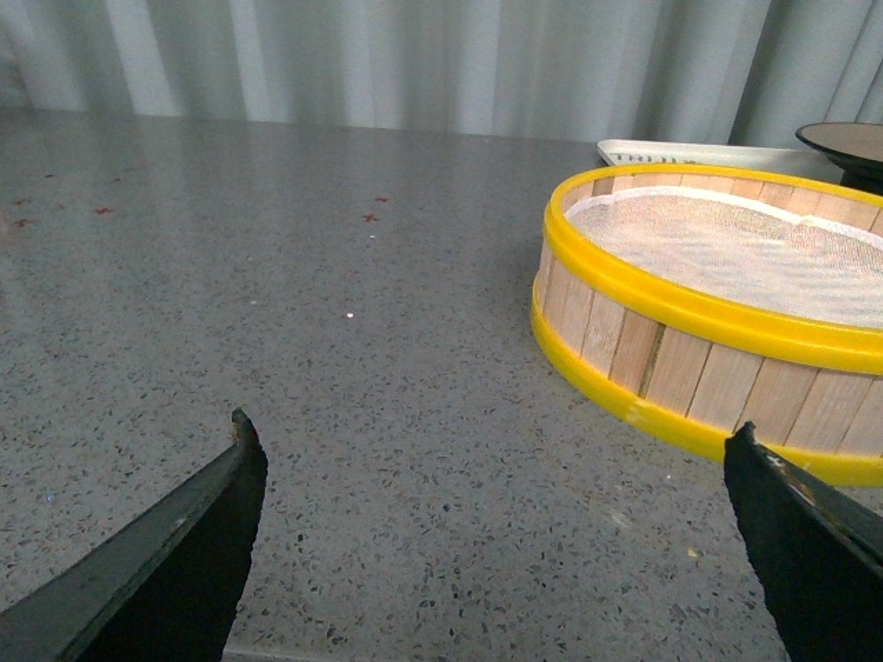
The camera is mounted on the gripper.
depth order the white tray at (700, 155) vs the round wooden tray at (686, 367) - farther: The white tray.
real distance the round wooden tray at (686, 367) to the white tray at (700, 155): 554 mm.
